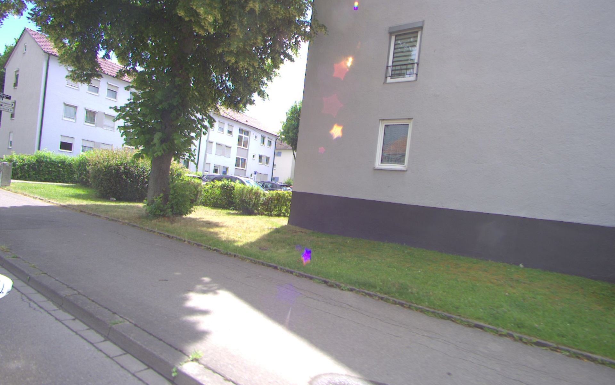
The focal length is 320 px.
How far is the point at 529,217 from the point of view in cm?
720

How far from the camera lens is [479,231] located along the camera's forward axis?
7.76 meters

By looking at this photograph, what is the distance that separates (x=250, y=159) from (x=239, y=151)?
87.1 inches

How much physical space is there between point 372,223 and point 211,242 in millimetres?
4615

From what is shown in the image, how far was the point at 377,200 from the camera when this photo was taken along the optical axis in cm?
921

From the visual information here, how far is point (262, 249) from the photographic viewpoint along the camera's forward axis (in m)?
7.47

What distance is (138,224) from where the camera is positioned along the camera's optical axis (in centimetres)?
819

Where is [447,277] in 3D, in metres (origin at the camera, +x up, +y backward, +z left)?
(-1.34, -5.75, -2.53)

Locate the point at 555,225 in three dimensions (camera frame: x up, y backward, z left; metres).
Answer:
(-0.50, -6.97, -5.45)

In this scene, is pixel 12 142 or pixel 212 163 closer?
pixel 12 142

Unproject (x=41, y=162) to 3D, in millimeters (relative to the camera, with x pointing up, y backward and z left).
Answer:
(2520, -21335, 18072)

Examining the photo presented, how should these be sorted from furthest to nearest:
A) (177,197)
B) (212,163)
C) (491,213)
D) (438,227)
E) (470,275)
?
(212,163) > (177,197) > (438,227) > (491,213) > (470,275)

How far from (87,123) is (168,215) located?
25213 mm

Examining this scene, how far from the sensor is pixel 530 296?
5070 millimetres

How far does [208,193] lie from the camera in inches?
612

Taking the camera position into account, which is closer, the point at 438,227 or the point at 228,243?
the point at 228,243

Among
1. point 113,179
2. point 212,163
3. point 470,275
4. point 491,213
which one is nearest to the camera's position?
point 470,275

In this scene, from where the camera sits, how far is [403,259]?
6.86 m

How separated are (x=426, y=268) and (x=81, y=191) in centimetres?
1610

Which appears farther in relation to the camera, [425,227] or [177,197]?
[177,197]

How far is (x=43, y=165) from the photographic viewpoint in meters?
21.1

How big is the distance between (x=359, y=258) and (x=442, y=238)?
2792 mm

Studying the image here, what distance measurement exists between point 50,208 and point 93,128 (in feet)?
71.6
